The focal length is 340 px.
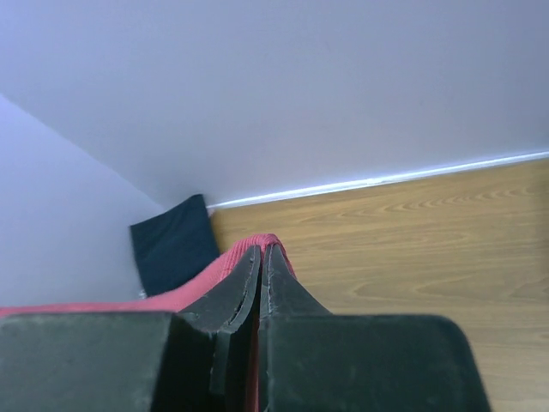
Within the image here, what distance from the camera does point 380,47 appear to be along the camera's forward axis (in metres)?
0.494

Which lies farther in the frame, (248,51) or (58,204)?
(58,204)

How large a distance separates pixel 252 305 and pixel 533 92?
0.614m

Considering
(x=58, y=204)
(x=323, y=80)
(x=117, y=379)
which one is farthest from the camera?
(x=58, y=204)

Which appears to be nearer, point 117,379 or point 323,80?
point 117,379

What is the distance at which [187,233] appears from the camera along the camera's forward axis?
88.9 cm

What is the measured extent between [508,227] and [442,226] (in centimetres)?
10.2

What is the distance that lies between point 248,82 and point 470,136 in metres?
0.405

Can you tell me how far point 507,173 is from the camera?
0.612m

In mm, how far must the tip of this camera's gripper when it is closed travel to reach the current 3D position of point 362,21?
441

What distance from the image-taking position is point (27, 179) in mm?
717

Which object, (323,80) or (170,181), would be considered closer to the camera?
(323,80)

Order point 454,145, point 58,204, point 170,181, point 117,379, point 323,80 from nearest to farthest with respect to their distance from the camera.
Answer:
point 117,379, point 323,80, point 454,145, point 58,204, point 170,181

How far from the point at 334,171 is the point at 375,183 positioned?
0.092 metres

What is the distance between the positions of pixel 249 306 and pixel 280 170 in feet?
2.320

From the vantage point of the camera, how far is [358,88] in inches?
22.02

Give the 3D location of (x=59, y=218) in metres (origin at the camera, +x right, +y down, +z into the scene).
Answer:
(-0.492, 0.023, 0.763)

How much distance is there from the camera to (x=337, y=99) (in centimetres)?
58.7

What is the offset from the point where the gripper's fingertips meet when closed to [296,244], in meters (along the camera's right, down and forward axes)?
(0.051, 0.061, 0.617)

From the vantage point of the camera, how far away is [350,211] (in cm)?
74.0

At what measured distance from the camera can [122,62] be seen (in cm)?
59.6

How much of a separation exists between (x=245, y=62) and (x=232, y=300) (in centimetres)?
53.9

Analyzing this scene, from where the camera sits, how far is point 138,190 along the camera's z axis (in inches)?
37.72

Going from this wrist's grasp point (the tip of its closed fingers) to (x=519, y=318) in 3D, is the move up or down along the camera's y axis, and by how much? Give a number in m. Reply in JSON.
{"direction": "down", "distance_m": 0.140}

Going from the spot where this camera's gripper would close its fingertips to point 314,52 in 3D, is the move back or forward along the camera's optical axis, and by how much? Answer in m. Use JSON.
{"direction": "forward", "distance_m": 0.371}

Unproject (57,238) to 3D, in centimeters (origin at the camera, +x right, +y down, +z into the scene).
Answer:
(-49.1, 6.7, 75.2)

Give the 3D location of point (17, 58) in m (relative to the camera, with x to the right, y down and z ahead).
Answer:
(-0.484, -0.280, 0.628)
